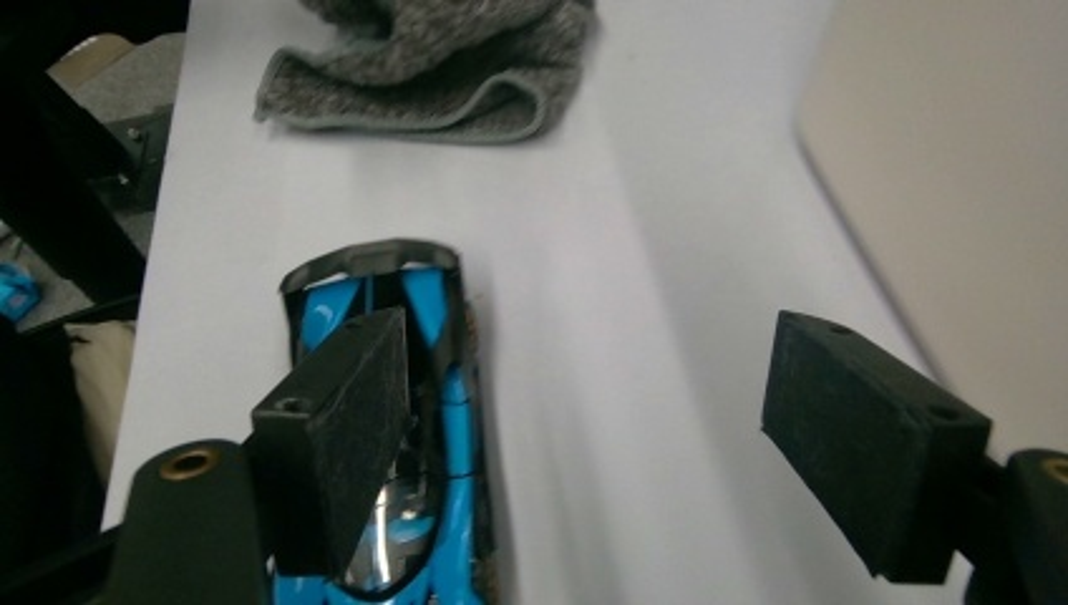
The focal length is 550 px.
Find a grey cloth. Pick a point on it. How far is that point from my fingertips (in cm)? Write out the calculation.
Where the fingertips would meet: at (576, 334), depth ≈ 11.2 cm
Grey cloth: at (469, 76), depth ≈ 27.8 cm
Ahead = object depth - fingertip depth = 27.8 - 11.2 = 16.6 cm
Right of the fingertips ≈ -4.1 cm
Down from the fingertips ≈ -12.1 cm
Total distance = √(ahead² + right² + down²) = √(16.6² + (-4.1)² + (-12.1)²) = 20.9 cm
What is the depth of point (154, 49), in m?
1.509
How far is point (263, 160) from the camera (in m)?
0.279
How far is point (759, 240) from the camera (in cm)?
23.4
